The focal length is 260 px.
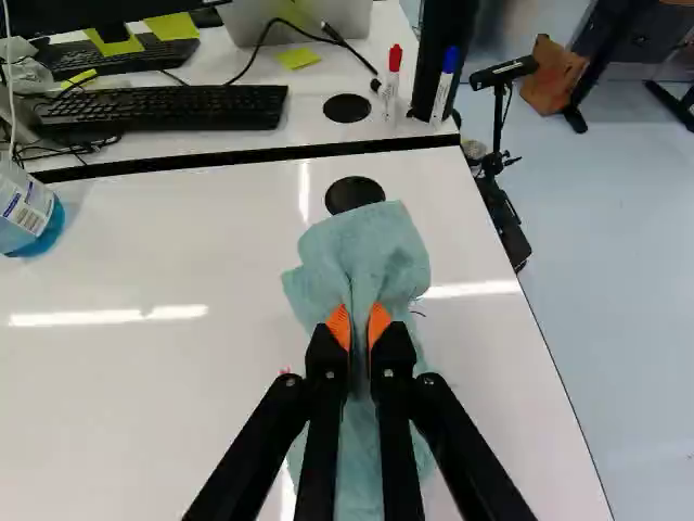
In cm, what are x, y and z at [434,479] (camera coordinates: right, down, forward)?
(7.0, 18.8, 23.1)

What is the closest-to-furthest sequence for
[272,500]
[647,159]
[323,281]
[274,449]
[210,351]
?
[274,449] → [323,281] → [272,500] → [210,351] → [647,159]

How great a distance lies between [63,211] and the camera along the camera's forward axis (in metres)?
0.38

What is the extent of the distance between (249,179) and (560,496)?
1.726 feet

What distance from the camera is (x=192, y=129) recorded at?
457 mm

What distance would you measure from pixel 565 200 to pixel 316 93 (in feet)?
4.82

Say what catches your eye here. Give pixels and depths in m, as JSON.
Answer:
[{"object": "keyboard", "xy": [163, 107], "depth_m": 0.442}, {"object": "red marker", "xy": [393, 84], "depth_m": 0.386}, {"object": "green towel", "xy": [364, 254], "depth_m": 0.163}, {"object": "blue marker", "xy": [442, 84], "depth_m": 0.381}]

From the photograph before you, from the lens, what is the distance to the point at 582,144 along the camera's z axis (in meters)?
1.57

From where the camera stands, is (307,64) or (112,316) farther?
(307,64)

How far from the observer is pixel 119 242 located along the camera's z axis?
355 mm

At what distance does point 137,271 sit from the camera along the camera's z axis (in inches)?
13.12

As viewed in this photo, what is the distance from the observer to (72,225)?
37.0 cm

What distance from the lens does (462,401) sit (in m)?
0.26

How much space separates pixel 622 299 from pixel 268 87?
1.54 meters

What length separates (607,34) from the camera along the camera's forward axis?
4.437 feet

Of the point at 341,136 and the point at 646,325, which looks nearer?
the point at 341,136

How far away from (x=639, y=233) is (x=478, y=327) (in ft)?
5.33

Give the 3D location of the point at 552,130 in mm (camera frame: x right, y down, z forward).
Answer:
(1251, -890, 1628)
